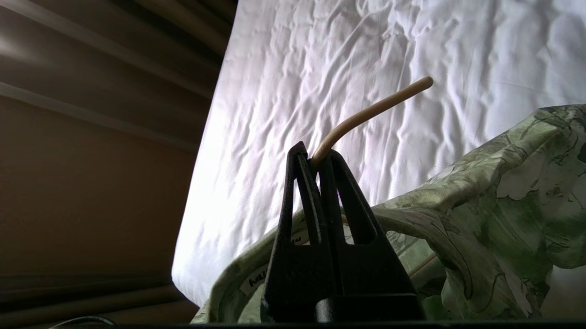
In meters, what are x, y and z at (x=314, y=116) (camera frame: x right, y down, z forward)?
(0.042, -0.104, 0.623)

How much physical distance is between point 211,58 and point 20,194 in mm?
1079

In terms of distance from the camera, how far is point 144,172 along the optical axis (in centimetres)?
155.1

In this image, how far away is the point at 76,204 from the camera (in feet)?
4.46

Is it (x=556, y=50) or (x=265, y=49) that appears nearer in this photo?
(x=556, y=50)

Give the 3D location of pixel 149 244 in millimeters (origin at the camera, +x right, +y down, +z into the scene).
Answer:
(-803, 441, 1627)

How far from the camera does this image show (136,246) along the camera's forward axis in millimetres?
1576

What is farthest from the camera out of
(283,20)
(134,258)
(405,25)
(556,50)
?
(134,258)

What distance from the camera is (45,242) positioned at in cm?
130.3

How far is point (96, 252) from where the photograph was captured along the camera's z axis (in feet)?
4.76

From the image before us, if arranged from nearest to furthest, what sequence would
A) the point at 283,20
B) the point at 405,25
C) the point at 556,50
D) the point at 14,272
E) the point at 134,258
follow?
the point at 556,50 < the point at 405,25 < the point at 283,20 < the point at 14,272 < the point at 134,258

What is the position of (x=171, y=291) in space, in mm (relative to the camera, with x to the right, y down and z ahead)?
(-647, 669, 1545)

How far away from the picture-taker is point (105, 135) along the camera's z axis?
55.01 inches

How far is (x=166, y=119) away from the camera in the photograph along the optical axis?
1.57 m

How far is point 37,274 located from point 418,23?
168.7cm

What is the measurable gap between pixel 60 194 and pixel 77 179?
0.09 m

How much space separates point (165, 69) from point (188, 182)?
63.5cm

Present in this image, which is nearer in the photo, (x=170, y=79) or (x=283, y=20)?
(x=283, y=20)

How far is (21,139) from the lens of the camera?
1.20 metres

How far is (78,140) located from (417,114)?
57.38 inches

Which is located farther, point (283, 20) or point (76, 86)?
point (76, 86)

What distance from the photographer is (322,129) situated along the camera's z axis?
0.60 meters

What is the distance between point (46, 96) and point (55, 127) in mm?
134
